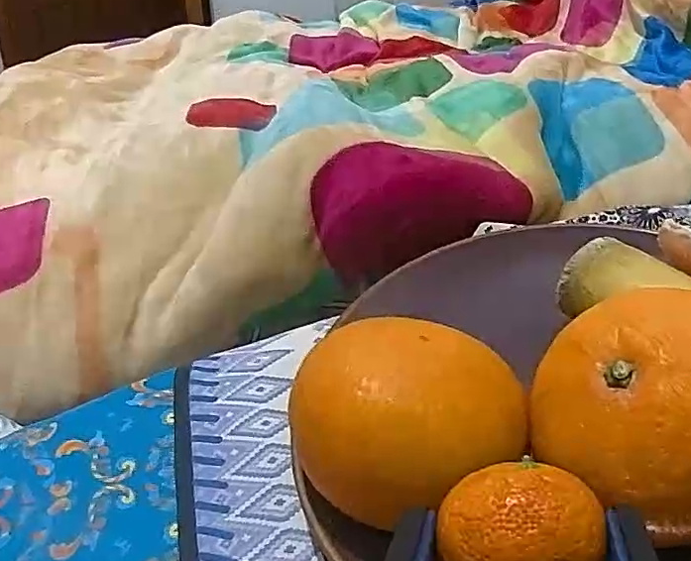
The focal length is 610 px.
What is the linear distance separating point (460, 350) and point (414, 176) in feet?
0.80

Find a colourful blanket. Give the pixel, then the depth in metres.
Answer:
[323, 147], 0.401 metres

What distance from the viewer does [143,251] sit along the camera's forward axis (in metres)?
0.42

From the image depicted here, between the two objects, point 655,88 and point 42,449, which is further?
point 655,88

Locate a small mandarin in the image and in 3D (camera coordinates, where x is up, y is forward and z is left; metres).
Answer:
[522,546], at (-0.046, 0.094, -0.029)

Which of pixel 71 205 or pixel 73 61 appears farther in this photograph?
pixel 73 61

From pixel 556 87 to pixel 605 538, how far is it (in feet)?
1.62

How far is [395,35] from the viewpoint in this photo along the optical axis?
87.0cm

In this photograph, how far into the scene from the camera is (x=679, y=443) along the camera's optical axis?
109mm

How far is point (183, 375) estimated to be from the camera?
24.5 centimetres

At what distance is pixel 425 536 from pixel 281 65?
2.331 ft

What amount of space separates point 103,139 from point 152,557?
45.4 centimetres

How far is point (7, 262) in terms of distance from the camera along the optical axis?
42.7cm

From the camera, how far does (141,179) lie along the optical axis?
455 mm

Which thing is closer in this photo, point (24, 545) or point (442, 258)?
point (24, 545)

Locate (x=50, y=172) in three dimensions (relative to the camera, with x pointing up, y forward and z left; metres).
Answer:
(0.100, 0.493, 0.268)

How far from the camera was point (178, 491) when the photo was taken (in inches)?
7.69

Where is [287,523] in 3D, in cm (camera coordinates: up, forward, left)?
(-7.2, 17.4, 2.0)

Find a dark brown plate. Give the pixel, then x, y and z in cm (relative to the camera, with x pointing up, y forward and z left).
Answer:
(482, 283), at (-0.1, 23.4, -5.3)

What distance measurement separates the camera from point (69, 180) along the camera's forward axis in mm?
476
